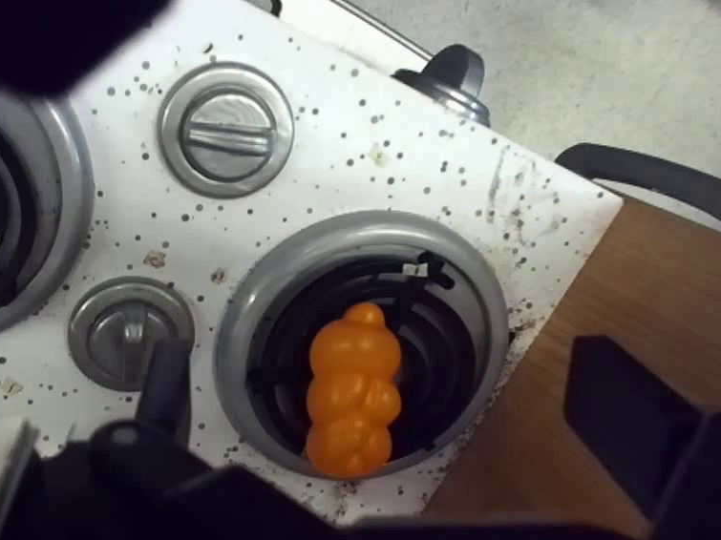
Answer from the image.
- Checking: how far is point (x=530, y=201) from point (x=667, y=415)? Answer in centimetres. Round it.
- 21 centimetres.
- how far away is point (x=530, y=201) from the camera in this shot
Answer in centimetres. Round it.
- 33 centimetres.
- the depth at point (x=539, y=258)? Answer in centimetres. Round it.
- 34 centimetres.
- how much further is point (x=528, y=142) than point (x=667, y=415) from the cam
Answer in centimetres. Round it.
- 87 centimetres.
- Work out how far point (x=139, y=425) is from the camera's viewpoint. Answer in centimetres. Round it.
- 11 centimetres.
